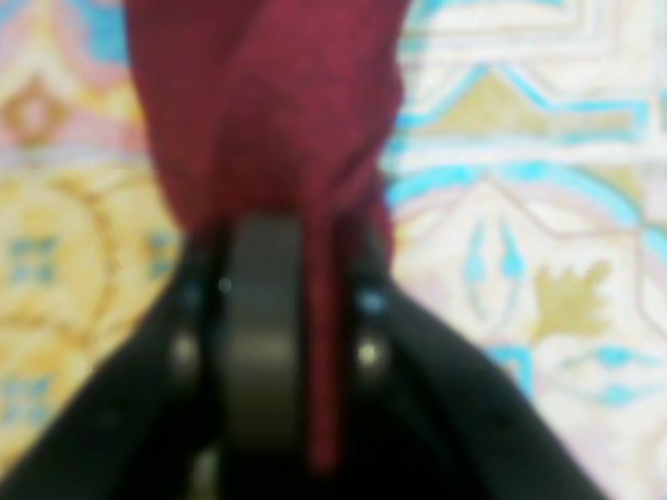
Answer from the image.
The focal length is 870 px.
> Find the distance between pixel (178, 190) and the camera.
Estimated at 15.3 centimeters.
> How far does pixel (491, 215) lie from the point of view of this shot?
The camera is 17.3 centimeters from pixel (491, 215).
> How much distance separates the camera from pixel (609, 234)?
Depth: 17.3 centimeters.
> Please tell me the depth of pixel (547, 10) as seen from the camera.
I'd say 18.1 centimeters.
